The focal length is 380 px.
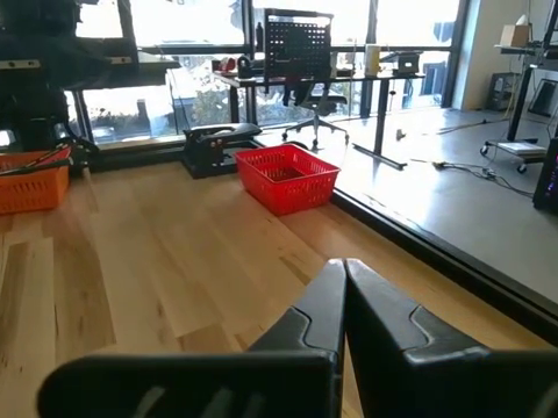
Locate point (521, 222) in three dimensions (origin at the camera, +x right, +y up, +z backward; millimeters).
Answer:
(1554, -86, -2283)

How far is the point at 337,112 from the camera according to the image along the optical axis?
4100 mm

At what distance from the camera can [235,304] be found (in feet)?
1.20

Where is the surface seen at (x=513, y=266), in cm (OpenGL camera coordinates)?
(122.4, -30.1, -186.4)

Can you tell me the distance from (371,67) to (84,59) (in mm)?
2631

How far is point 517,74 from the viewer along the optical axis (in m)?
4.94

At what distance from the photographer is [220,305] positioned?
1.196 feet

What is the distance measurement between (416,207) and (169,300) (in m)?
2.38

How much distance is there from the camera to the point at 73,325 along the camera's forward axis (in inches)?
13.64

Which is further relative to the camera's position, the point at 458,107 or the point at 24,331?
the point at 458,107

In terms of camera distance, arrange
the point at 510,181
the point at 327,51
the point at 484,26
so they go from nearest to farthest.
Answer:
the point at 327,51 → the point at 510,181 → the point at 484,26

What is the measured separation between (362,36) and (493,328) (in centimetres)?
428.7

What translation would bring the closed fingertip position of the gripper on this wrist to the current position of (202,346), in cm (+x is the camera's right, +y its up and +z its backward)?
(-8.2, -9.6, -21.2)

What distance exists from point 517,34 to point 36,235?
3.69m

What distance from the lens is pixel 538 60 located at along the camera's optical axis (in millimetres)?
2797

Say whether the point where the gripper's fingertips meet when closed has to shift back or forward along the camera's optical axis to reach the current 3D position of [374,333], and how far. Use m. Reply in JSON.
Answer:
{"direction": "back", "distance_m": 0.038}

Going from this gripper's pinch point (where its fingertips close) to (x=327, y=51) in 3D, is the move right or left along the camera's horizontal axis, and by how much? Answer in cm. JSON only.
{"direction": "right", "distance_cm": 30.4}

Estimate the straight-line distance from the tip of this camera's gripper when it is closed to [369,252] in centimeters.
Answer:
35.0

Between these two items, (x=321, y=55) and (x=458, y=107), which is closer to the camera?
(x=321, y=55)

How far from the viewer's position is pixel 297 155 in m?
0.65

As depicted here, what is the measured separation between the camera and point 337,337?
63 millimetres

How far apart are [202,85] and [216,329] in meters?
3.43

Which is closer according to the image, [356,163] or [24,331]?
[24,331]

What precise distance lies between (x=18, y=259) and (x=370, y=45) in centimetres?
281.2

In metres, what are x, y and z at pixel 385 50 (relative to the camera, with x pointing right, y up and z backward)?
(0.831, 1.234, -2.867)

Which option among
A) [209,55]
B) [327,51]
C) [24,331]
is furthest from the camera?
[209,55]

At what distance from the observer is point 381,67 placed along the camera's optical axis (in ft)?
9.46
